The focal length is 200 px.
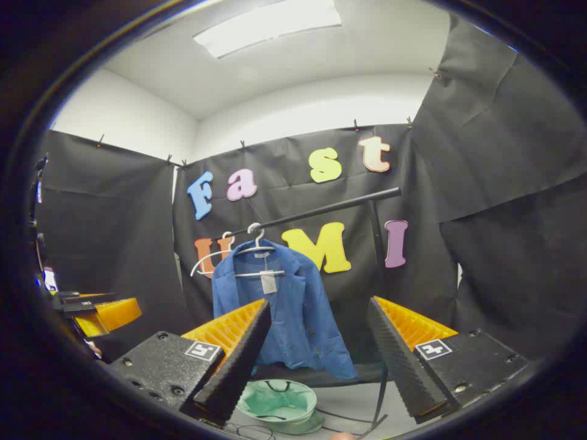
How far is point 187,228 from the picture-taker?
126.2 centimetres

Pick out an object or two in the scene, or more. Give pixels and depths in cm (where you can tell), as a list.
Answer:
- hamper [277,403]
- jacket [285,311]: 64.7 cm

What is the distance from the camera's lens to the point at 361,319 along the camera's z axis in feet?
3.25

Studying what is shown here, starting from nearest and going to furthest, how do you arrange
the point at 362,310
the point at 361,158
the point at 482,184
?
the point at 482,184
the point at 362,310
the point at 361,158

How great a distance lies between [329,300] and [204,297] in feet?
2.72

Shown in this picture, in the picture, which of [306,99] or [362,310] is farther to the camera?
[306,99]

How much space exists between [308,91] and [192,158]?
1.64 meters

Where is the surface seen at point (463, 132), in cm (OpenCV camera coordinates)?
(79.1, -50.0, 56.9)

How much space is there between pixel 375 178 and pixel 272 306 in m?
1.02

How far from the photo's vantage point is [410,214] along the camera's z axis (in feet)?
3.46

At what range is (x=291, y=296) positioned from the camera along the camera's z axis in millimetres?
628

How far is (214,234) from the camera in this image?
1226 mm

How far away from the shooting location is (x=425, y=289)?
37.19 inches

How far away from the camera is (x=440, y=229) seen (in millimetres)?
939

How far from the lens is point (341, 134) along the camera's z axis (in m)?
1.28

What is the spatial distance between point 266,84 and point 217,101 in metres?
0.67

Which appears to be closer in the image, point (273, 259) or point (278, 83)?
point (273, 259)

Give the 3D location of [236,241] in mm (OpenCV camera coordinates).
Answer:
(-360, 148, 1189)
